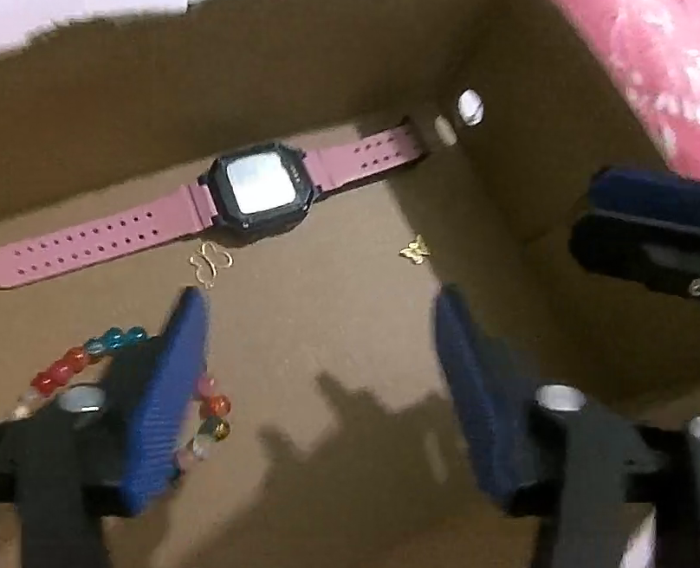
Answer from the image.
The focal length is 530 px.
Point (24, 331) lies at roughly 19.8 centimeters from the camera.
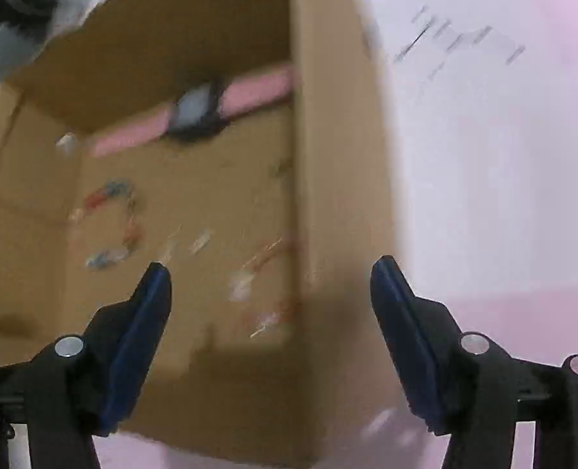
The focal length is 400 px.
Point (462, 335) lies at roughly 7.9 centimeters from the camera.
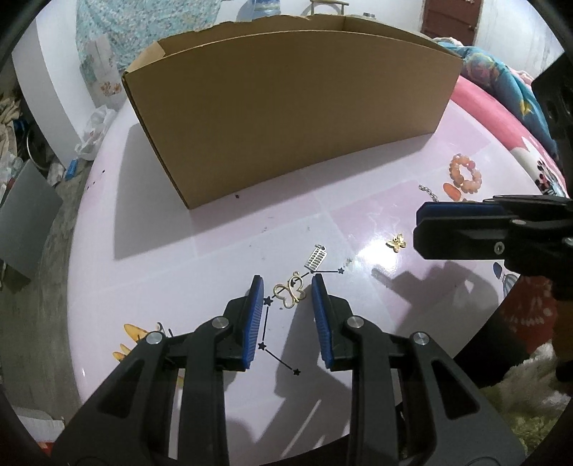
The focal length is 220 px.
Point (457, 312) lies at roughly 11.0 centimeters from the camera.
